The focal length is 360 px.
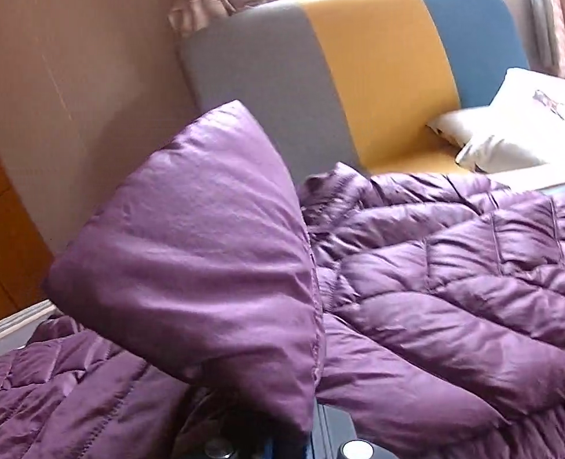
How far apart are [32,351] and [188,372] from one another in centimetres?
19.8

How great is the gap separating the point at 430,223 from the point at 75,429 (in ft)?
0.777

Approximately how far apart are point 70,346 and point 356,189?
238 mm

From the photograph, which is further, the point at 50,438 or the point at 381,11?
the point at 381,11

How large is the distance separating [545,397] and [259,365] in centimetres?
11.4

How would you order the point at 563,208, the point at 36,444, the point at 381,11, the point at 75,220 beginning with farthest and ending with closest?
the point at 75,220 → the point at 381,11 → the point at 563,208 → the point at 36,444

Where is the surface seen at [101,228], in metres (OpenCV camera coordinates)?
(-0.042, -0.002, 0.076)

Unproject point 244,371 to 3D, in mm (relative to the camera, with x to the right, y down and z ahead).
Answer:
(-8, 31, 75)

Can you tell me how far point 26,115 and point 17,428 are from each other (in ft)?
4.470

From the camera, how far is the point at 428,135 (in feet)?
3.015

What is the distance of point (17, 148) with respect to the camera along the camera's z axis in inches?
43.56

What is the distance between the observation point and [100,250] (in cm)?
7.2

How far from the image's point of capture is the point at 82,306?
6.7cm

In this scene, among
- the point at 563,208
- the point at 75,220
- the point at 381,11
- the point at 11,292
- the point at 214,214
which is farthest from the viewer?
the point at 75,220

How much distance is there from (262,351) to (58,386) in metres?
0.161

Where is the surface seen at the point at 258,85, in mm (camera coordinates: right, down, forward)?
(-60, -372, 870)

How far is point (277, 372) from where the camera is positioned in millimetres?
79

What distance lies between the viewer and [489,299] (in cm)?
15.1

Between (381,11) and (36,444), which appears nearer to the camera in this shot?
(36,444)

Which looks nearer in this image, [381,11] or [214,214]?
[214,214]

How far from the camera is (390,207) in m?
0.252

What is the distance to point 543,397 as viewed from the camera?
0.100 meters

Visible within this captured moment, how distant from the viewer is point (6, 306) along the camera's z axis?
95.9 cm
